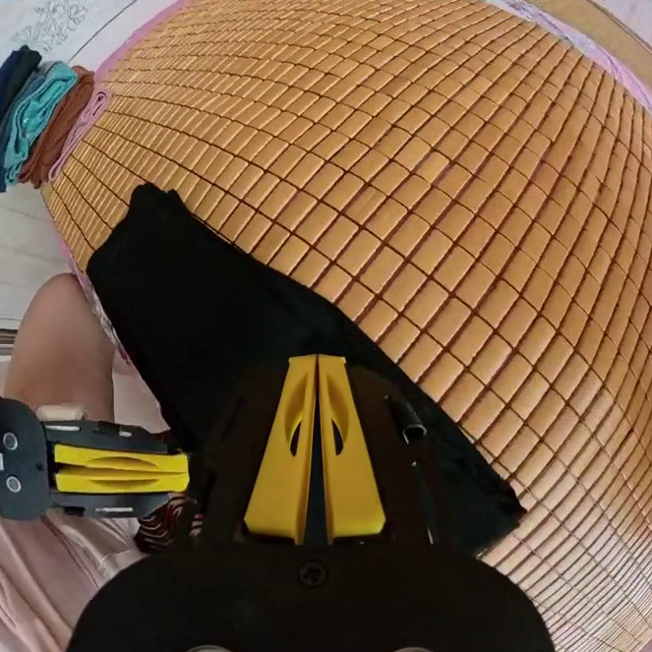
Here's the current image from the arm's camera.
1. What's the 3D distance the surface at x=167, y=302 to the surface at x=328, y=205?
~6.9 inches
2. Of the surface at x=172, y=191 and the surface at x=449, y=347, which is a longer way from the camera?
the surface at x=172, y=191
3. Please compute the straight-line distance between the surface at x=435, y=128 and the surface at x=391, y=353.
~8.7 inches
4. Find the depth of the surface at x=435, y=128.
~8.7 inches
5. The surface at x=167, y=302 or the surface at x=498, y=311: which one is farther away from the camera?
the surface at x=167, y=302
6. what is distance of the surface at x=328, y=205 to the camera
~8.9 inches
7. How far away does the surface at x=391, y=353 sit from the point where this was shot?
~8.1 inches
